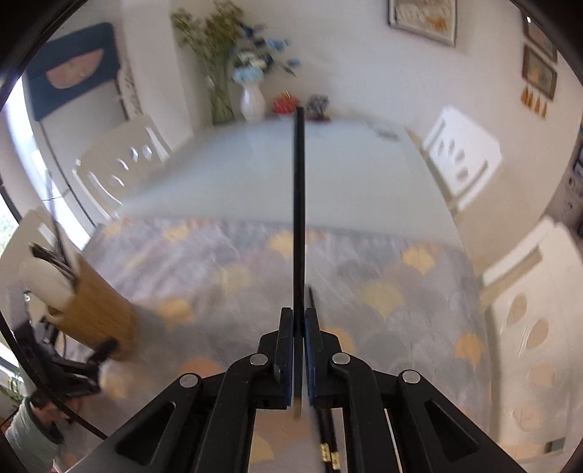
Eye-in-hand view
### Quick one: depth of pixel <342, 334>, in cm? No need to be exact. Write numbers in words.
Twenty-four centimetres.

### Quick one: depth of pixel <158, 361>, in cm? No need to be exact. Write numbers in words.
Twenty-two centimetres.

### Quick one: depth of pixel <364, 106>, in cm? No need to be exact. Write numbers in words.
Sixty-nine centimetres.

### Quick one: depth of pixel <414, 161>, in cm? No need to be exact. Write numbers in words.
Fifty-two centimetres.

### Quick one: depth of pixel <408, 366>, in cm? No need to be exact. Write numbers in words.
Twenty-one centimetres.

